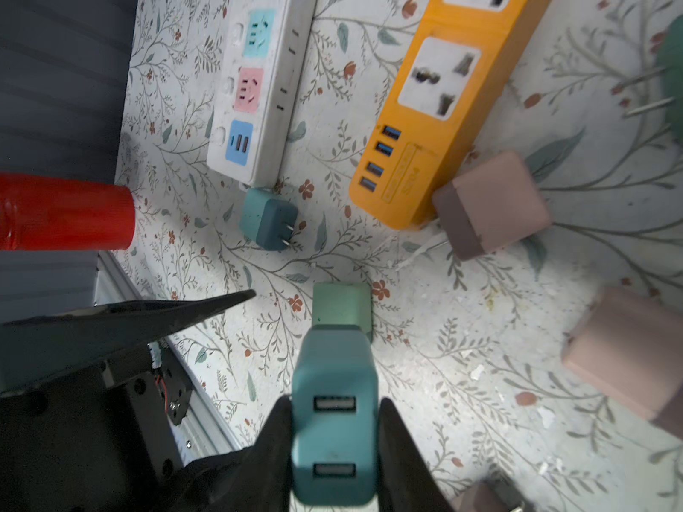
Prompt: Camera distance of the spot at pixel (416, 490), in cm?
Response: ~6.1 cm

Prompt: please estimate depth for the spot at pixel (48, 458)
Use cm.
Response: ~9.8 cm

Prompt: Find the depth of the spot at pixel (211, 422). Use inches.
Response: ~13.8 in

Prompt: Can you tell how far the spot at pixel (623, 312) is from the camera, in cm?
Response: ~12.0 cm

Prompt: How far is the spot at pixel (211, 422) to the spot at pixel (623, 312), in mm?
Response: ~395 mm

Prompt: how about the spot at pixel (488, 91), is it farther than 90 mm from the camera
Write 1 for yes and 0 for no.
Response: 1

